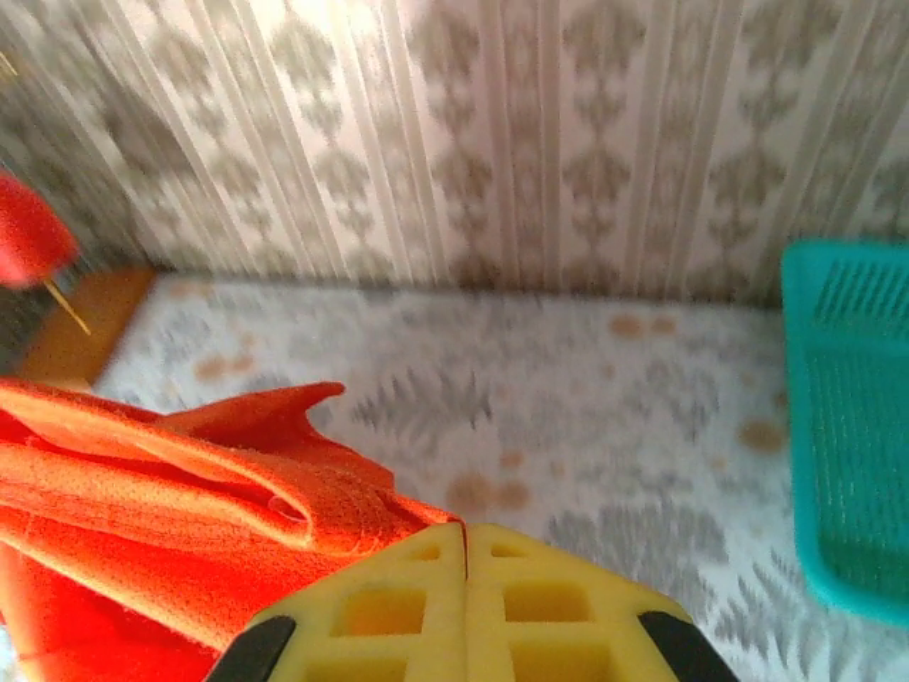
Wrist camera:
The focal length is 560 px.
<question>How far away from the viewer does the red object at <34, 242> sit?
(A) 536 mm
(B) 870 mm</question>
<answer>A</answer>
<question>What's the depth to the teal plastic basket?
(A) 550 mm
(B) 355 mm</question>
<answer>A</answer>
